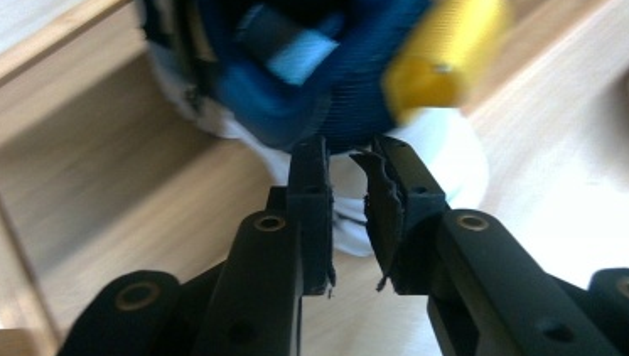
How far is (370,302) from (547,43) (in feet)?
0.577

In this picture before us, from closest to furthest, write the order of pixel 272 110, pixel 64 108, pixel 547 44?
pixel 272 110, pixel 547 44, pixel 64 108

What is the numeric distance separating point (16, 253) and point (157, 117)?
0.105 metres

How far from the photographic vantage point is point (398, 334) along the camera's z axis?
166mm

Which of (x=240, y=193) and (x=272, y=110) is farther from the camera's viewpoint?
(x=240, y=193)

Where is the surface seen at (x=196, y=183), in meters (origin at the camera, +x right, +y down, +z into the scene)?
(-0.065, 0.003, 0.202)

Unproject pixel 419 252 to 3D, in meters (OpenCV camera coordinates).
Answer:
(0.025, 0.018, 0.086)

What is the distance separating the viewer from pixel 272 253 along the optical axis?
0.069 metres

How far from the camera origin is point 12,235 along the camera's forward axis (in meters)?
0.205

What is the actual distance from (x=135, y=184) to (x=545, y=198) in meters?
0.217

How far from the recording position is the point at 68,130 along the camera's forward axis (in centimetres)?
22.5

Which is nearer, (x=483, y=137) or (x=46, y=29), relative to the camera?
(x=483, y=137)

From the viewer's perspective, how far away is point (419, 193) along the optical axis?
8.2 centimetres

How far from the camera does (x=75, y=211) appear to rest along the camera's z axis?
8.11 inches

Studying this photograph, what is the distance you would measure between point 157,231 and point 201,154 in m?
0.048

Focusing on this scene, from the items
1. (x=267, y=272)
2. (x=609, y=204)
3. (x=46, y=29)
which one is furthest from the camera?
(x=46, y=29)

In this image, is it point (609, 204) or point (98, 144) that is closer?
point (609, 204)

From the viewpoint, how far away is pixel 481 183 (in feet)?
0.599

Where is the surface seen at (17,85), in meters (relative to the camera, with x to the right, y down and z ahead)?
(-0.193, -0.061, 0.242)

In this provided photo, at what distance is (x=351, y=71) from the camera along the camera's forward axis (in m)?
0.119

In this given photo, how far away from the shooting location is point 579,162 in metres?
0.181

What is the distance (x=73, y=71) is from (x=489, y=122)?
0.258 m
